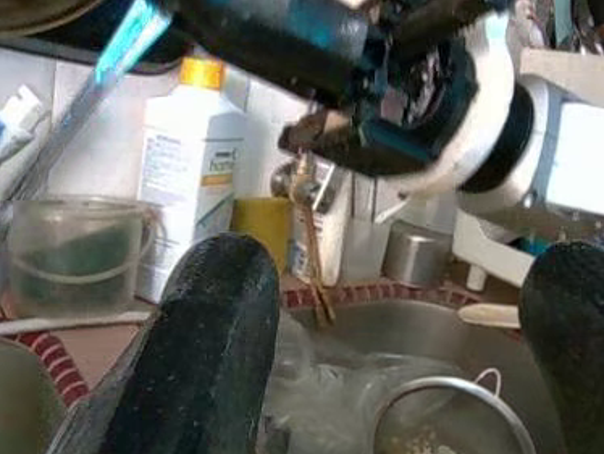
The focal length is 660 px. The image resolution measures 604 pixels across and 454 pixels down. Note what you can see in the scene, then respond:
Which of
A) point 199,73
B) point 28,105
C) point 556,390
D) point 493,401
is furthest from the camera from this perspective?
point 493,401

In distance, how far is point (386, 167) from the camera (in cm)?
23.9

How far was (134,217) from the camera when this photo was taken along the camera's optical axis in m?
0.578

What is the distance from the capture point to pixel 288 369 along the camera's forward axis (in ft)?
2.159

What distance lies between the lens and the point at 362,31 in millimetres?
217

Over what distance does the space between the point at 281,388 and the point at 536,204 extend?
1.470 ft

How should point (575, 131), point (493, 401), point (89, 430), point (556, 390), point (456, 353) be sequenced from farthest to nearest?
point (456, 353) > point (493, 401) > point (575, 131) > point (556, 390) > point (89, 430)

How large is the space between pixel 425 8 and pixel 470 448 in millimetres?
576

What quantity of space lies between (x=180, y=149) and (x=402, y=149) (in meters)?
0.389

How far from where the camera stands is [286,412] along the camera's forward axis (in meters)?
0.638

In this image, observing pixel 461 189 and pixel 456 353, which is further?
pixel 456 353

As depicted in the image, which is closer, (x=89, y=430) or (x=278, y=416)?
(x=89, y=430)

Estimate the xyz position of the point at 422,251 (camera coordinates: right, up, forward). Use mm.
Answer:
(153, -30, 808)

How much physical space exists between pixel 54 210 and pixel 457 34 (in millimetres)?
402

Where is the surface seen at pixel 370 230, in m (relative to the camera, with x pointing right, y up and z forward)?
(0.083, -0.003, 0.775)

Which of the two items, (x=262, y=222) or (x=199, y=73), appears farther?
(x=262, y=222)

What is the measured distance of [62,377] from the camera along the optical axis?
48.2 cm

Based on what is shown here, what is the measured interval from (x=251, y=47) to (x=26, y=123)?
37.0 centimetres

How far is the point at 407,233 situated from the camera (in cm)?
81.4

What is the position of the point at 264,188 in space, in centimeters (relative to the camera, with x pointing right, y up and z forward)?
(-4.2, 4.5, 74.8)

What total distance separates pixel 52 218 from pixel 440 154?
0.378m

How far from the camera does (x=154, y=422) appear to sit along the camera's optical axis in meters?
0.061

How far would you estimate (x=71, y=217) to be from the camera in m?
0.529
